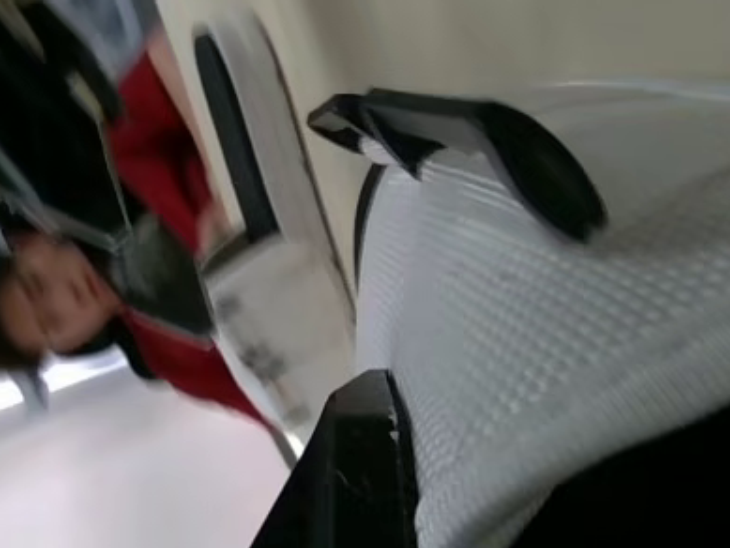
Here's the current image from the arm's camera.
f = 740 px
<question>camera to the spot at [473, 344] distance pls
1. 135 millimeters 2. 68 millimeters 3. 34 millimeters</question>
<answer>2</answer>
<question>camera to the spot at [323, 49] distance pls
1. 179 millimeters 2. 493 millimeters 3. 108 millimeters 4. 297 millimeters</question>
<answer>4</answer>
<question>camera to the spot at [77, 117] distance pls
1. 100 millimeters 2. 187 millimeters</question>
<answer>2</answer>
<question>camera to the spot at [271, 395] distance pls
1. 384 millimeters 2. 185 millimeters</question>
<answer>1</answer>
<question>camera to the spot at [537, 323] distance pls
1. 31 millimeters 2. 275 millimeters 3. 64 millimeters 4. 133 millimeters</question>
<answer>3</answer>
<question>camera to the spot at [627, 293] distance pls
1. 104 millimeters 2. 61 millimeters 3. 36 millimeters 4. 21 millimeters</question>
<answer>2</answer>
